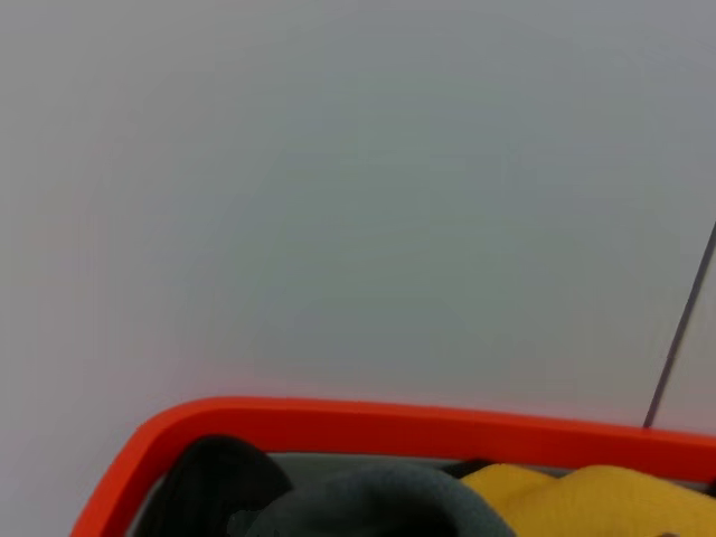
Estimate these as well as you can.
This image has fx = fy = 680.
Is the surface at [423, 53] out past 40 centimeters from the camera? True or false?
false
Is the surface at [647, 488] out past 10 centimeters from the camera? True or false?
true
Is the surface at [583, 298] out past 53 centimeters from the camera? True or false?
false
